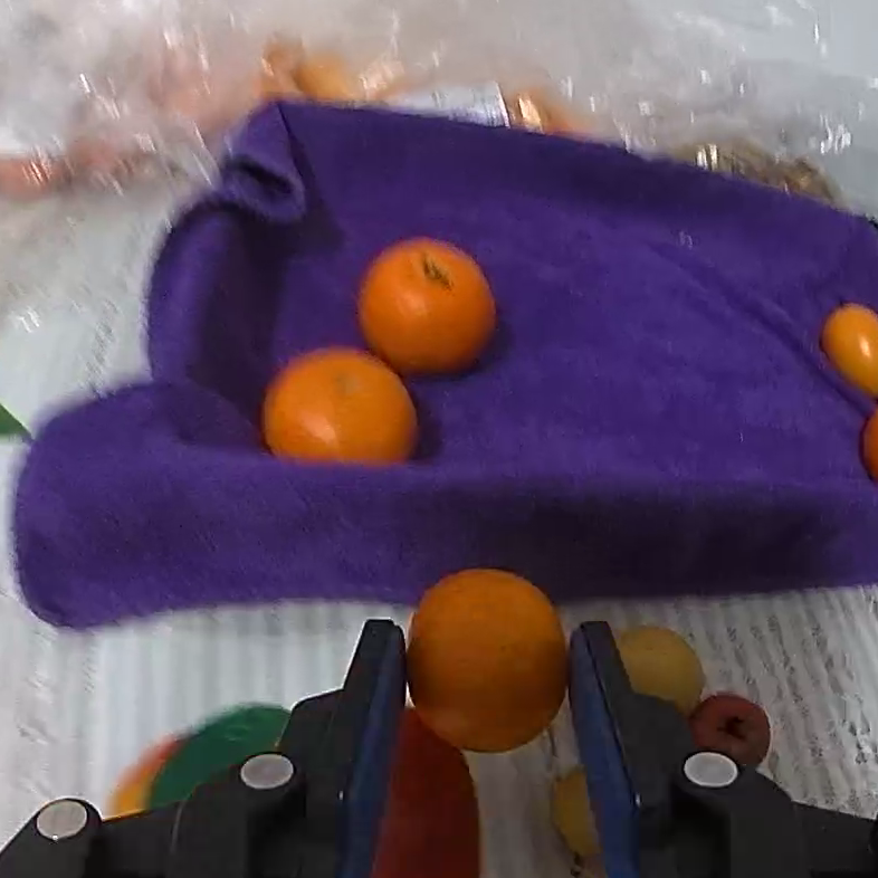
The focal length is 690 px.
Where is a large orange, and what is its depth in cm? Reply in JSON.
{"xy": [486, 641], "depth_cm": 11.7}
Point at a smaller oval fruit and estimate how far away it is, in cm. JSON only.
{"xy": [859, 344], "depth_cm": 26.0}
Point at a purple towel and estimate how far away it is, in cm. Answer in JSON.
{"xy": [654, 425], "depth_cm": 22.7}
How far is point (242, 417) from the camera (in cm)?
16.7
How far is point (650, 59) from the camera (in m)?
0.328
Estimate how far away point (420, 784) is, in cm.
14.2
